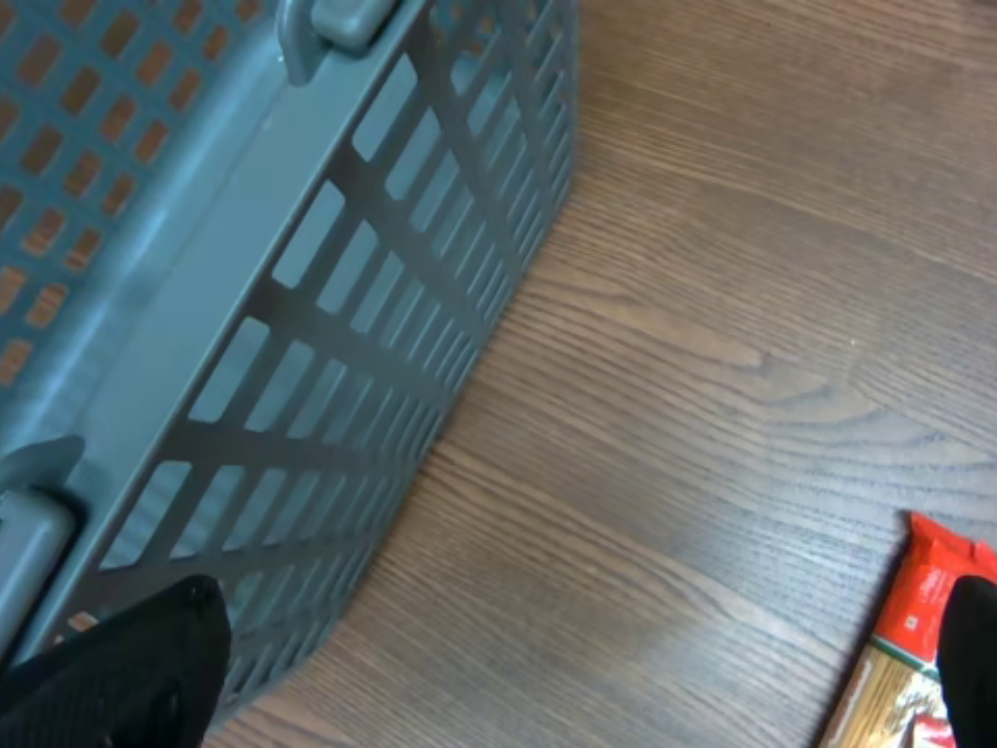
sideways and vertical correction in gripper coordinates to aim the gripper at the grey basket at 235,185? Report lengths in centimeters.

Shift 5.9 cm to the left and 5.0 cm up.

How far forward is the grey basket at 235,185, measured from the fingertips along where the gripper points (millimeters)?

Around 50 mm to go.

